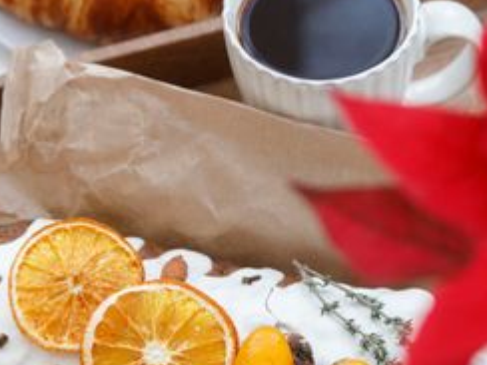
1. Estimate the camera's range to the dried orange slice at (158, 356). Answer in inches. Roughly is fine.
Maybe 33 inches.
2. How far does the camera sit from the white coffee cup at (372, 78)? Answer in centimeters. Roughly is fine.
Roughly 83 centimeters from the viewpoint.
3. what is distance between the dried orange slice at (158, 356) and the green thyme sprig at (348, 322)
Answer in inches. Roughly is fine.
About 3 inches apart.
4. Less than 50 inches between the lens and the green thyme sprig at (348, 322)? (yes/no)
yes
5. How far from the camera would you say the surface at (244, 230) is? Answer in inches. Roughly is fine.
Somewhere near 35 inches.
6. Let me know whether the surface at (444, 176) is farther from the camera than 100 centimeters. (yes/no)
no
